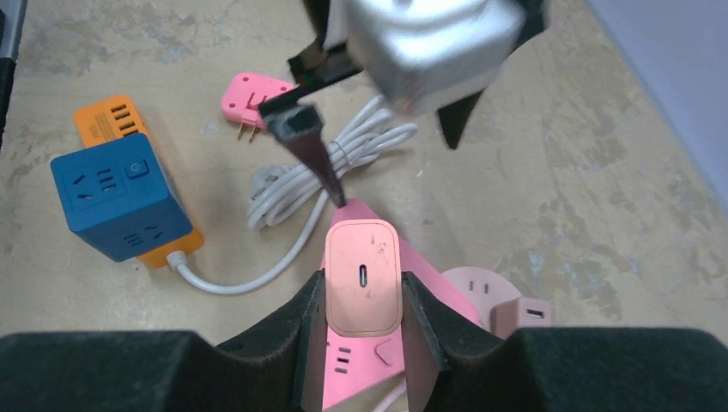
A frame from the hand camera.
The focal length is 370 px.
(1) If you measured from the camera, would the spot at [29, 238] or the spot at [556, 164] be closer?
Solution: The spot at [29, 238]
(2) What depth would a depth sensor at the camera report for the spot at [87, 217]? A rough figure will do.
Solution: ~23 cm
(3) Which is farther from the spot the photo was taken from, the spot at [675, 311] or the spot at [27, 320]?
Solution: The spot at [675, 311]
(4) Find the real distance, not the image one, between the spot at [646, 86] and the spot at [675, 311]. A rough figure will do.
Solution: ~30 cm
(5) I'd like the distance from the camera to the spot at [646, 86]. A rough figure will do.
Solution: ~48 cm
